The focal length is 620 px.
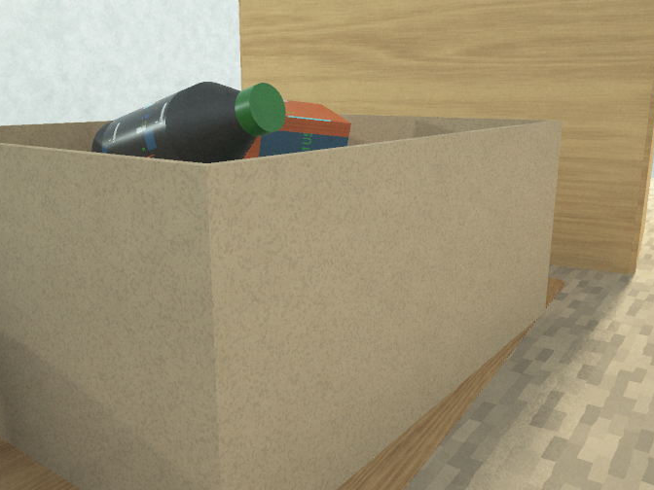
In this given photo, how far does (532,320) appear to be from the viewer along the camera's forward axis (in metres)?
0.540

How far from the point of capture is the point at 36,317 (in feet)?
1.002

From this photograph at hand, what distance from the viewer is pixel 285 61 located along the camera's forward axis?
0.831 m

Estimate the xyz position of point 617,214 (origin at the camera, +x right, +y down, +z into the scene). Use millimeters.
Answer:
(314, -33, 680)

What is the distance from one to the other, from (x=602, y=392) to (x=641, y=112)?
0.357m

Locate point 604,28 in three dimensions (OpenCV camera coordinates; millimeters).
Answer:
(287, -223, 648)

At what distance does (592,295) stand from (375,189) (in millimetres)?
403

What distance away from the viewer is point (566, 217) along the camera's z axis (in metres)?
0.705

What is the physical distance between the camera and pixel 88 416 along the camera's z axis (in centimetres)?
29.4

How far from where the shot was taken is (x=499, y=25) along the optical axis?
2.281 feet

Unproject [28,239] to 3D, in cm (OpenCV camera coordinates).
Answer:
(-14.2, -0.3, 29.5)

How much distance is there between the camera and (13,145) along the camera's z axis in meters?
0.291

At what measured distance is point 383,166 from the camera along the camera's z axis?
306 millimetres

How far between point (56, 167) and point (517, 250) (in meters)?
0.340

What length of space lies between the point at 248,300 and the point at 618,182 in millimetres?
558

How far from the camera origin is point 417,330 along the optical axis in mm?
362
